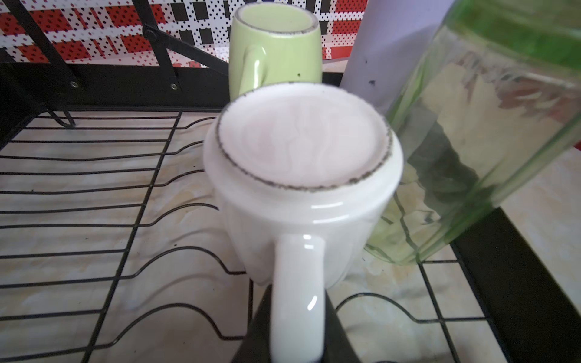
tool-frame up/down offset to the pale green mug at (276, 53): Up 3.8 inches.
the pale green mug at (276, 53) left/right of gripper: Left.
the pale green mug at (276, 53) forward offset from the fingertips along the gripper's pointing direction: 3.2 inches.
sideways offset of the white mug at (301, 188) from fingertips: Right 0.1 inches.
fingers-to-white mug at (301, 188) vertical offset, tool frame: Up 2.3 inches.
